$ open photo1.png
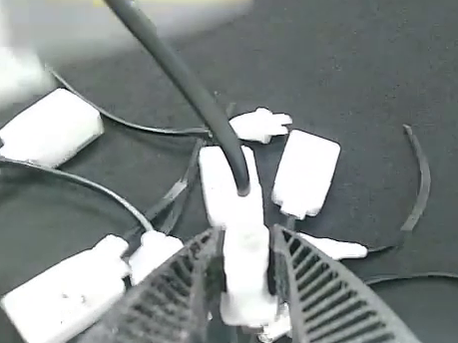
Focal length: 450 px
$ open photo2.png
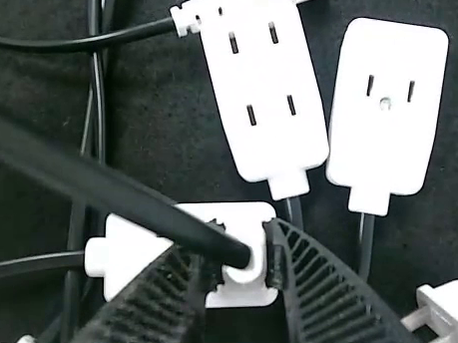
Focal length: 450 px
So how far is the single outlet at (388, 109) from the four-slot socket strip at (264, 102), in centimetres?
3.6 cm.
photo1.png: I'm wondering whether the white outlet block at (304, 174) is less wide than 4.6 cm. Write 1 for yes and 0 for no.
1
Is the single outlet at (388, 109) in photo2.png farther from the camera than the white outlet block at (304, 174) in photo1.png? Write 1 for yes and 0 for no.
0
